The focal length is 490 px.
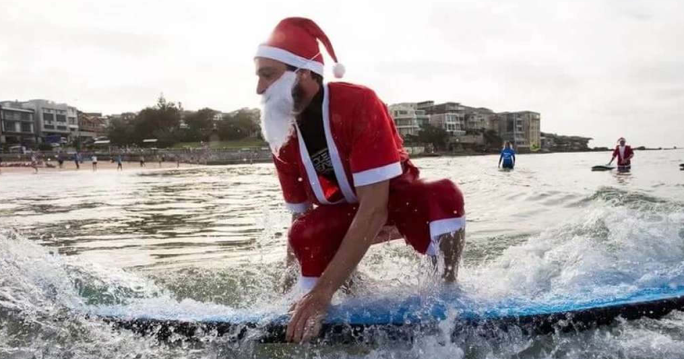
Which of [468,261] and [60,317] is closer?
[60,317]

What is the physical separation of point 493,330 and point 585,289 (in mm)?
962

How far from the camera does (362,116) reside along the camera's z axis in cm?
239

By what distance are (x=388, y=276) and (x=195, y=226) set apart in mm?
4436

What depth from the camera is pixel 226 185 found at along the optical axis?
18.7 m

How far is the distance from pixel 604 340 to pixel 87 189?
17.4m

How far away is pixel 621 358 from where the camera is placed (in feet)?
7.07

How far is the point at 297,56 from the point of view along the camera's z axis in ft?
8.03

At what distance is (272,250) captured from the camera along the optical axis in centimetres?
548

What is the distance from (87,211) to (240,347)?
27.9 feet

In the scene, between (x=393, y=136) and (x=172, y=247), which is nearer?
(x=393, y=136)

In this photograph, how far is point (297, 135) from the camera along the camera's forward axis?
2.60m

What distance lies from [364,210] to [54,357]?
1.61m

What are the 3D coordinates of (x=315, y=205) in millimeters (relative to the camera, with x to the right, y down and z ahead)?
(-167, 168, 3128)

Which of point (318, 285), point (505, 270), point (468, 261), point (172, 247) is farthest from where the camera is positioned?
point (172, 247)

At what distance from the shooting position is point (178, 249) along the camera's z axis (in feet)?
18.3

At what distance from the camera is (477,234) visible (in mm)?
6260

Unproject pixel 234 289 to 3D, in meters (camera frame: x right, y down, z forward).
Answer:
(-0.80, 0.82, 3.67)

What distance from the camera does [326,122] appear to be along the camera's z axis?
246cm

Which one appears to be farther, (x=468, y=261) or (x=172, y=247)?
(x=172, y=247)

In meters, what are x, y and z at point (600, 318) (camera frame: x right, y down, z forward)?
(1.29, 0.69, 2.41)

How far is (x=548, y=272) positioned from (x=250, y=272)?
242cm

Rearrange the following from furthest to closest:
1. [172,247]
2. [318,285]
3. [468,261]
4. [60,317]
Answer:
[172,247] > [468,261] > [60,317] > [318,285]
